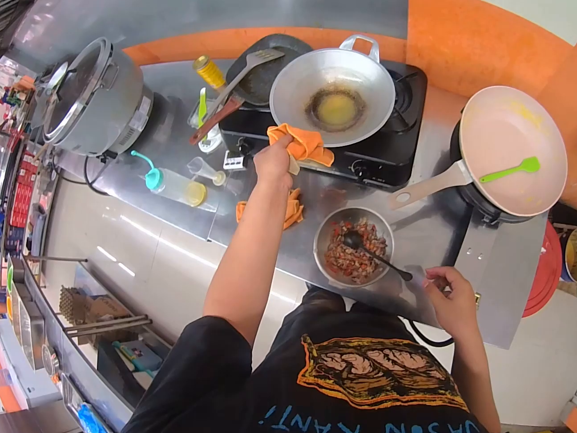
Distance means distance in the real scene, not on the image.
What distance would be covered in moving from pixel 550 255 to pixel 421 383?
3.976ft

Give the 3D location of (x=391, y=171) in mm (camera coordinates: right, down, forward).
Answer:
(263, -116, 665)

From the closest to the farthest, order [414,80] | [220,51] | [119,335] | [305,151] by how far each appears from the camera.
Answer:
[305,151]
[414,80]
[220,51]
[119,335]

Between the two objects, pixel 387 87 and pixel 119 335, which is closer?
pixel 387 87

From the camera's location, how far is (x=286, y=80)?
618mm

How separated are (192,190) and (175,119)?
1.492 feet

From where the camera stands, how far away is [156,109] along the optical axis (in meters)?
1.106

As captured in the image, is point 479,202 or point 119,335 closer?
point 479,202

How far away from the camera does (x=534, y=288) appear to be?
848mm

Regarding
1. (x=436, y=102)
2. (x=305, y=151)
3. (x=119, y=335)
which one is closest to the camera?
(x=305, y=151)

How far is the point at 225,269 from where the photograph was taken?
0.429 metres

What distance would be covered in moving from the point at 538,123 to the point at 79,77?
1.473 m

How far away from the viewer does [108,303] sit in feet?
6.155

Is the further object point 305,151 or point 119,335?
point 119,335

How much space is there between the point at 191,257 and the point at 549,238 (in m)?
2.186

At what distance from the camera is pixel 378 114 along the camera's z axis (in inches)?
22.59

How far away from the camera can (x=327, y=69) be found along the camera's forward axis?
612 mm

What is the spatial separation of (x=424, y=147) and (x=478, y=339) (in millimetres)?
582

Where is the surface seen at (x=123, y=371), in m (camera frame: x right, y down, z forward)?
(-1.082, 0.961, 1.315)

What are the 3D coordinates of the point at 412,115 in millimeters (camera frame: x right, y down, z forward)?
(309, -259, 614)

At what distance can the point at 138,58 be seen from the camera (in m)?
1.311

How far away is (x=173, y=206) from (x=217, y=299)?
25.70 inches

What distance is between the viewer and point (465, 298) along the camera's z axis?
36.6 cm
